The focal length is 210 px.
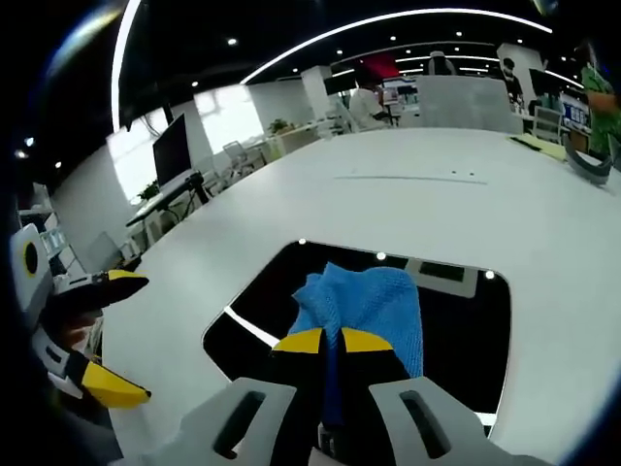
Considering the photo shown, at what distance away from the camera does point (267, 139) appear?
3.634m

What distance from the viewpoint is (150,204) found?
1.505 feet

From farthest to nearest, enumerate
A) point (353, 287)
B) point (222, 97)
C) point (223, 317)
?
point (222, 97) > point (223, 317) > point (353, 287)

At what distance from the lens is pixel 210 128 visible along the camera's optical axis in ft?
12.276

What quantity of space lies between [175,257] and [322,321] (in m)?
0.371

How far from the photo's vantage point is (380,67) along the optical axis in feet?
6.349

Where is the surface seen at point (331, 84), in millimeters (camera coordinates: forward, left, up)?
(3067, -179, 2898)

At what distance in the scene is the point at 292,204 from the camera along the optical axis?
35.8 cm

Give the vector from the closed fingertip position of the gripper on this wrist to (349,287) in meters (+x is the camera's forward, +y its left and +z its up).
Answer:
(0.001, -0.007, 0.023)

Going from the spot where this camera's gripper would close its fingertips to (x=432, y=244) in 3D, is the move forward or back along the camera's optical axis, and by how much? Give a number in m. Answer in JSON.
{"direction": "forward", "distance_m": 0.052}

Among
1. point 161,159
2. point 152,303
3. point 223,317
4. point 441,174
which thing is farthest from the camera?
point 161,159

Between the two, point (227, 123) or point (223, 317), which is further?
point (227, 123)

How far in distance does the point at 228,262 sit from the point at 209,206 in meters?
0.406

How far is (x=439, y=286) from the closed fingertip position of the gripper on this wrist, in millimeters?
80

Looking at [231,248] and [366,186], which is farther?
[366,186]

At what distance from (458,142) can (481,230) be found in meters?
0.457

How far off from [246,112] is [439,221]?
5.634 metres

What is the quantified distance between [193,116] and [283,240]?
5047mm

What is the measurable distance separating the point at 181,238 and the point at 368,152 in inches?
21.26

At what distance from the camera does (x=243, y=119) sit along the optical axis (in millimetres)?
4299

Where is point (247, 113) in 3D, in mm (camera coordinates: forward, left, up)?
(4336, 1923, 3252)

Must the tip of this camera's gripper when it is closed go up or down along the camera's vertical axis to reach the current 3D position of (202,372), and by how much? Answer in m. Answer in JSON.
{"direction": "down", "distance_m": 0.060}

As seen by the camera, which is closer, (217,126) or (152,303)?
(152,303)

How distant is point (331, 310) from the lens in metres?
0.117

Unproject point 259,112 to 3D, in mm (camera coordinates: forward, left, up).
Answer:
(4568, 1682, 3401)

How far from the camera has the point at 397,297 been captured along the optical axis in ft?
0.388

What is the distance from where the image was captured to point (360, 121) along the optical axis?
169.6 centimetres
